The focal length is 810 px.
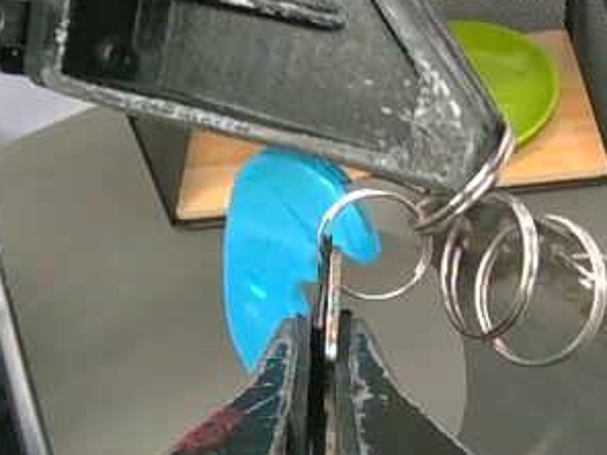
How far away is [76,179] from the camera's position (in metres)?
0.610

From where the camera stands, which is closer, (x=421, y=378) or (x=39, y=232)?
(x=421, y=378)

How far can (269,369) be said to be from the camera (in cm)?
11.7

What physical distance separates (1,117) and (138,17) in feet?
1.973

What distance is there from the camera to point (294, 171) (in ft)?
0.512

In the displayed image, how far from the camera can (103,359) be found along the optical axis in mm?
494

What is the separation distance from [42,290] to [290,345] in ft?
1.467

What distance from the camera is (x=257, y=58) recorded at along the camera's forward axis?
0.145m

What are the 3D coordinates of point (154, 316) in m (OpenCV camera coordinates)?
(-0.092, 0.056, 0.509)

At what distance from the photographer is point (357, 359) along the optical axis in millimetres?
121

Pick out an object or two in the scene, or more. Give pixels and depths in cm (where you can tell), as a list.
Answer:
- blue tag (263,246): 16.7 cm
- thin flat key (331,277)

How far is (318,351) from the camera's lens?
13.0cm

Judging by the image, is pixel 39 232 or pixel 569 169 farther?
pixel 39 232

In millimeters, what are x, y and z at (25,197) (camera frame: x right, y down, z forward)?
(-205, -22, 606)

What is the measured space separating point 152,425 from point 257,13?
35.5cm

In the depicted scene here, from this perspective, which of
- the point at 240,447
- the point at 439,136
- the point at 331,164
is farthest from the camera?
the point at 331,164

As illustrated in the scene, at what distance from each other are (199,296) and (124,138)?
18.2cm

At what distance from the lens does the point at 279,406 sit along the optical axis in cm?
10.1
